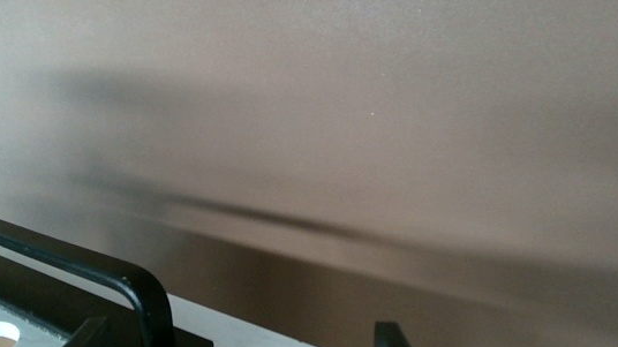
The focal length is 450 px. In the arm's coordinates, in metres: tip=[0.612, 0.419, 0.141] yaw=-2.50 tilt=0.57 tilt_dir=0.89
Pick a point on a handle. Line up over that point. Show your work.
Handle: pixel (67, 265)
Going straight down, the gripper lands at: (374, 215)
Offset right in the picture ≈ -0.082 m
Offset up in the picture ≈ 0.012 m (as if seen from straight overhead; perspective puts the point's pixel below the landing spot)
Picture right, in the arm's axes = (cos(yaw), sin(yaw)) = (cos(-2.50), sin(-2.50)) = (-0.801, -0.598)
Picture up, in the arm's axes = (-sin(yaw), cos(yaw)) = (0.598, -0.801)
Move = offset right × picture right + offset up × picture up = -0.082 × (-0.801, -0.598) + 0.012 × (0.598, -0.801) = (0.073, 0.039) m
Target = tip + move = (0.612, 0.419) + (0.073, 0.039) = (0.685, 0.458) m
Length of the move = √(0.073² + 0.039²) = 0.083 m
Lined up before the move (within 0.02 m)? 0.083 ≥ 0.02, so no
